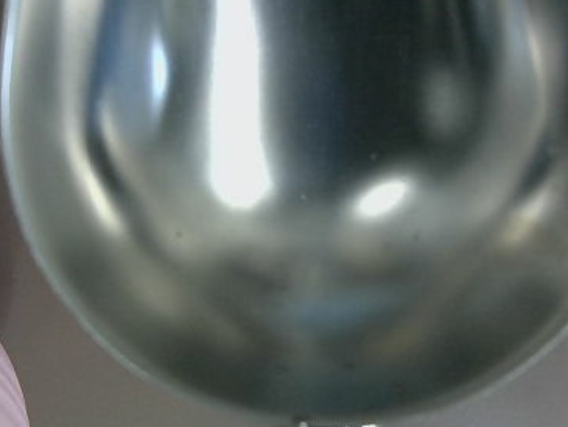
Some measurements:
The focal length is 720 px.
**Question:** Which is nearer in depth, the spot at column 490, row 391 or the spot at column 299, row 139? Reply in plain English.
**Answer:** Pretty sure it's the spot at column 299, row 139.

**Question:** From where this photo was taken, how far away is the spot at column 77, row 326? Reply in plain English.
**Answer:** I'd estimate 0.37 m.

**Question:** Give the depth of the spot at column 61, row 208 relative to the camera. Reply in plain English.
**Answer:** Maybe 0.11 m.

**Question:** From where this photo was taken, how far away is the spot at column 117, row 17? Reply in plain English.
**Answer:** 0.11 m or so.

